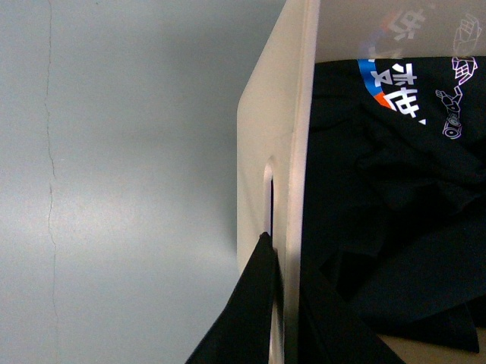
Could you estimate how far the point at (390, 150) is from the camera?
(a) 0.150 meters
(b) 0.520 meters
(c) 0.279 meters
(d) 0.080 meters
c
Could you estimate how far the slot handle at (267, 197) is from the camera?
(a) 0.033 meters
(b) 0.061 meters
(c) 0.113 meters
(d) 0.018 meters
c
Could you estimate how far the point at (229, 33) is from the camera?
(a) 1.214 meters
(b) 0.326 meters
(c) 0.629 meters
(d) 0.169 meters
b
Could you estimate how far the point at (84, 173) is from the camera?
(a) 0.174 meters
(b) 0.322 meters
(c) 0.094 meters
b
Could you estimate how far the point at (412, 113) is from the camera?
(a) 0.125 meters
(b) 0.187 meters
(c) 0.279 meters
c
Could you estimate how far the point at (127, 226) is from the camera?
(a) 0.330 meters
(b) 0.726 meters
a
